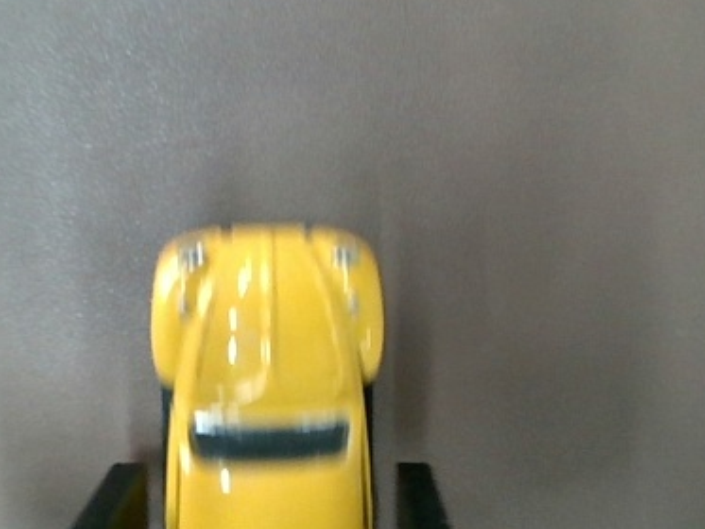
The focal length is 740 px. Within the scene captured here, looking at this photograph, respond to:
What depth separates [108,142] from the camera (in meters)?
0.157

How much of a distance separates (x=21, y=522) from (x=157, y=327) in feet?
0.212

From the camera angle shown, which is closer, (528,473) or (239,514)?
(239,514)

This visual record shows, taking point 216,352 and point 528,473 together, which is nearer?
point 216,352

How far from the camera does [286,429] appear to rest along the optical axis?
0.423 feet

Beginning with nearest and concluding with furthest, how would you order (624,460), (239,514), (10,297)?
(239,514), (10,297), (624,460)

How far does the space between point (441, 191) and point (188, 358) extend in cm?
7.0

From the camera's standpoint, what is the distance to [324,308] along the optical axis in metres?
0.133

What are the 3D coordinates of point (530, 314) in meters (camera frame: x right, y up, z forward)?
(0.041, -0.011, 0.172)

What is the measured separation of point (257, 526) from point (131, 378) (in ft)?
0.177

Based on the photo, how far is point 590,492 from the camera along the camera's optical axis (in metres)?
0.177

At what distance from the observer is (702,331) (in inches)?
6.98

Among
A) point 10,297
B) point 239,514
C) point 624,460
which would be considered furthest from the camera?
point 624,460

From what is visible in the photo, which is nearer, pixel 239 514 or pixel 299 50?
pixel 239 514

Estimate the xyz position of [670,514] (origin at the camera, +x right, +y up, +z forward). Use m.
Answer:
(0.075, -0.059, 0.180)

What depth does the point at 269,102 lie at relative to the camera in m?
0.160

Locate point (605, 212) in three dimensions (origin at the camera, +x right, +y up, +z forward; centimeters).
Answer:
(5.8, 1.2, 17.2)

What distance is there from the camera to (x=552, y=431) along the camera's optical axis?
6.88 inches

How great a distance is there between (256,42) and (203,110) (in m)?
0.019

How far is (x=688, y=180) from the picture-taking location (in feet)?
0.571

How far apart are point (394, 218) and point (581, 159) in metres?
0.046

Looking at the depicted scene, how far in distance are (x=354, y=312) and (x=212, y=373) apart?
28 millimetres

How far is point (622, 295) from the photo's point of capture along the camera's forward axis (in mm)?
174
